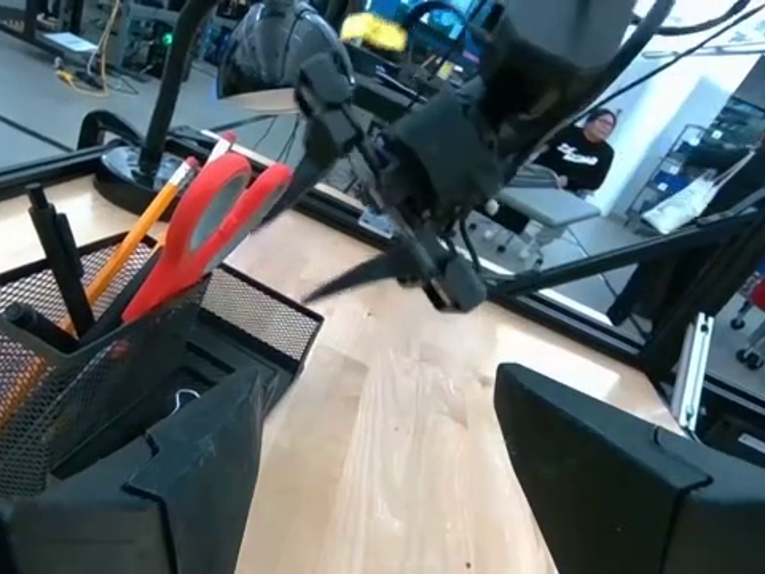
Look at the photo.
Query: Give me the side offset to the organizer at (54, 407), measured from the fingertips. [millimetres] Return JSON. Positive means right.
Result: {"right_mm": -121}
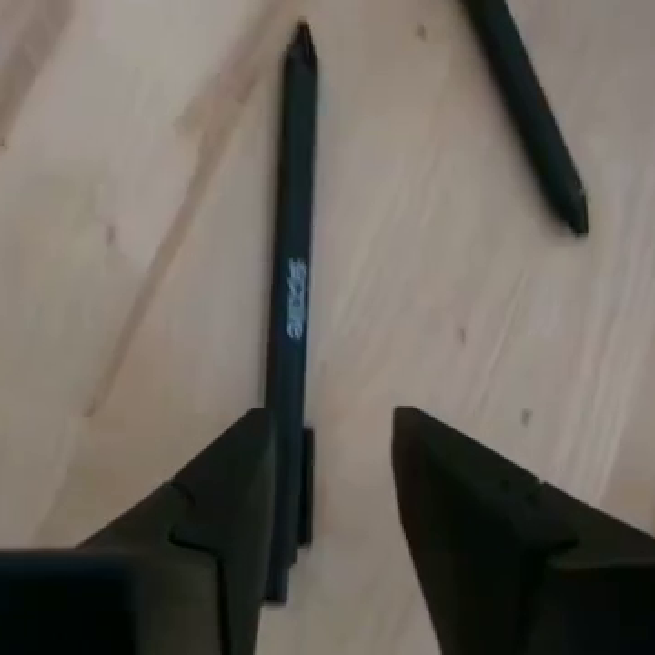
Query: Give me the side offset to the black pen at (301, 70), measured from the fingertips. [millimetres] Return JSON. Positive means right.
Result: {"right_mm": -4}
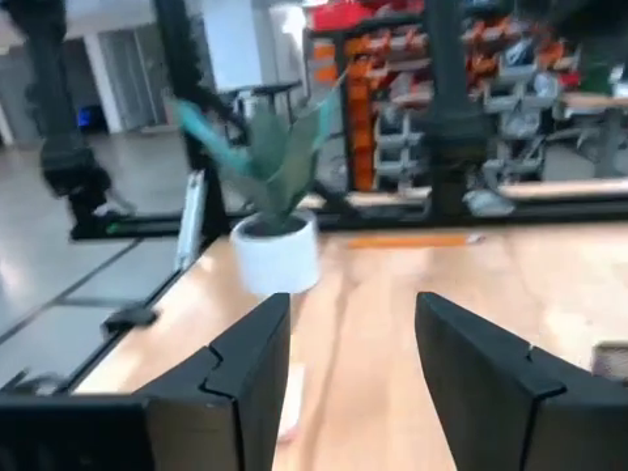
Query: Give me the side offset to the small white pot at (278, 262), measured from the fingertips. [millimetres] Return JSON. Use signs: + is right.
Result: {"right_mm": -47}
